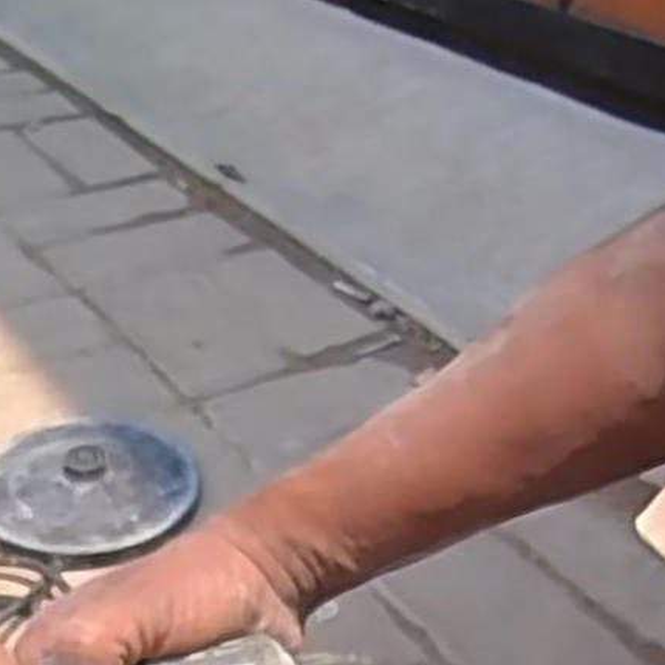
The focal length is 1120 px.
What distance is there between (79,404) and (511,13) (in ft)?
2.257

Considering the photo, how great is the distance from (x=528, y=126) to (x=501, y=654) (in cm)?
65.5

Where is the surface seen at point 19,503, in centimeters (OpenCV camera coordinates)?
(-20.1, 10.9, 72.9)

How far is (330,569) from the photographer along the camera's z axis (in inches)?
17.26

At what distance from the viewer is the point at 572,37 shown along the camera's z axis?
1.181 metres

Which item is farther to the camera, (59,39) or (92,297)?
(59,39)

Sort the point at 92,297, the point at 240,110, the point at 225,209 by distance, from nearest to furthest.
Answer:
1. the point at 92,297
2. the point at 225,209
3. the point at 240,110

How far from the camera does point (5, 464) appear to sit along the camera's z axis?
0.768 metres

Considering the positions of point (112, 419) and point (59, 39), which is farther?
point (59, 39)

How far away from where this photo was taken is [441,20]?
4.352 feet

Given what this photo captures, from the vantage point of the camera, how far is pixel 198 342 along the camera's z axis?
0.936 m

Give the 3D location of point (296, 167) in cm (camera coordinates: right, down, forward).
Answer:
(-4.0, -18.3, 123.7)

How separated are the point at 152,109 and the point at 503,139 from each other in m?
0.456

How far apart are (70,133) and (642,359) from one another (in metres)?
1.022

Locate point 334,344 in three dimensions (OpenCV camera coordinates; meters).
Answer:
(0.002, 0.010, 0.952)

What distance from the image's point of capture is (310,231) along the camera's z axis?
1124 mm

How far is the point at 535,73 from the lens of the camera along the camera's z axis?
1222 mm

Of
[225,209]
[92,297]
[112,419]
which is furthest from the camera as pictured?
[225,209]

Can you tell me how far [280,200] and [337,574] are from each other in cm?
77.7

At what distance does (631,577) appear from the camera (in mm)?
715

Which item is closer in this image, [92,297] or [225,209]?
[92,297]

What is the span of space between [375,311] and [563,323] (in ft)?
1.884

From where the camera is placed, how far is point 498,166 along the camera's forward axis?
1121 mm
